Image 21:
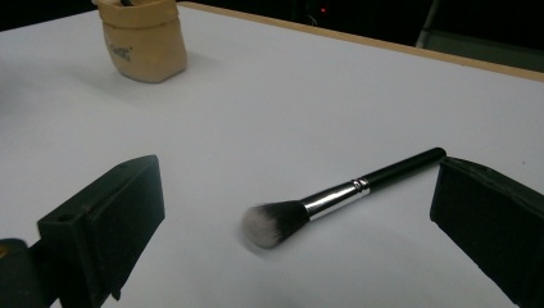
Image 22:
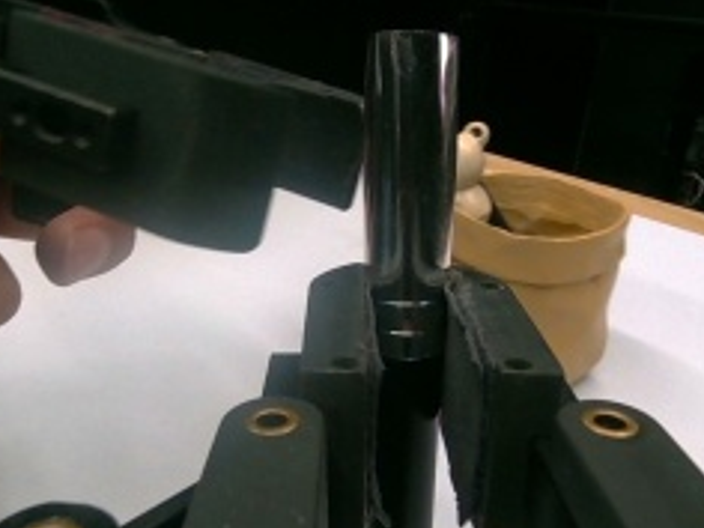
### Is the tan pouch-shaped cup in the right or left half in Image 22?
Right

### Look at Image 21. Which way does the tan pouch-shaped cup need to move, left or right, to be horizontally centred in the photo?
Right

